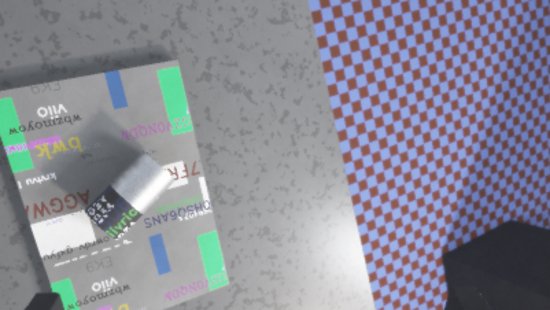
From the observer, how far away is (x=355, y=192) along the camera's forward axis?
135.2 cm

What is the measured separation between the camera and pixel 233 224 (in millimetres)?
386

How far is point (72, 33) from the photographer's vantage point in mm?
317

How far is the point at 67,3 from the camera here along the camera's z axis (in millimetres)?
314

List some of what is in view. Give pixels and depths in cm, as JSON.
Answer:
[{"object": "battery", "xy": [129, 195], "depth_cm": 30.3}, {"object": "book", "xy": [80, 159], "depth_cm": 31.7}]

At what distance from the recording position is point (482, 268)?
4.591 feet

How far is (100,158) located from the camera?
1.060ft

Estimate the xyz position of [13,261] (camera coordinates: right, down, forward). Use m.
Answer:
(-0.197, 0.080, 0.312)

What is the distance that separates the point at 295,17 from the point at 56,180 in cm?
24.1

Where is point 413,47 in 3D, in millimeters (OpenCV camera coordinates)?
(430, -333, 1389)

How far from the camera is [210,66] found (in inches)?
14.31

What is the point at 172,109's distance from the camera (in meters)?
0.343
